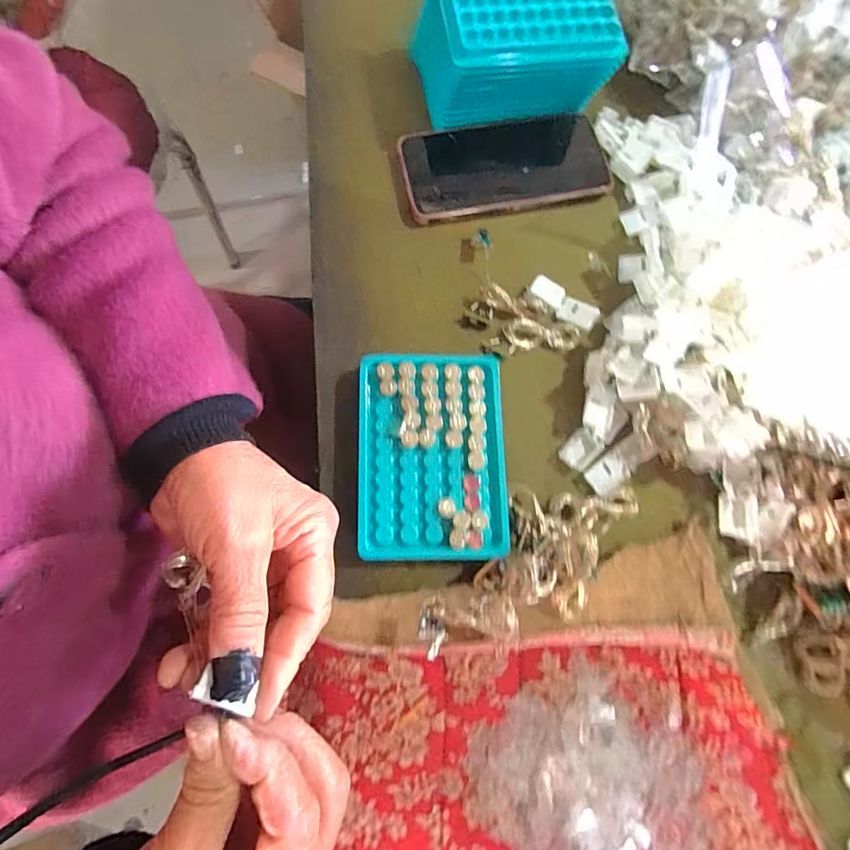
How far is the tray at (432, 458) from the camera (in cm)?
31.7
